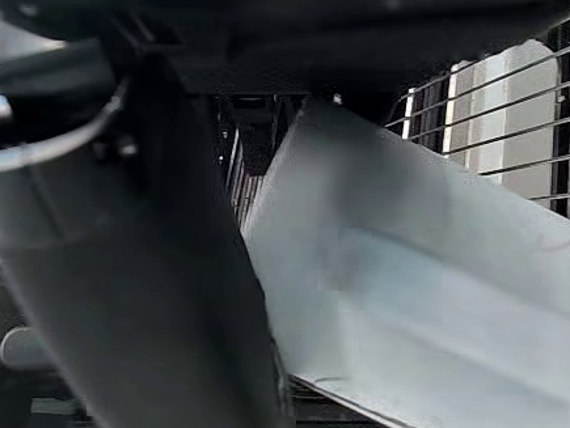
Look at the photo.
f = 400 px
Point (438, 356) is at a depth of 0.08 metres.
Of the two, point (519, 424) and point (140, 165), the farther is point (519, 424).
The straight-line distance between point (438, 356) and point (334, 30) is 0.06 metres.
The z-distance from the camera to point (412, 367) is 0.08 metres.
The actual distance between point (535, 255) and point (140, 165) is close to 0.08 metres.
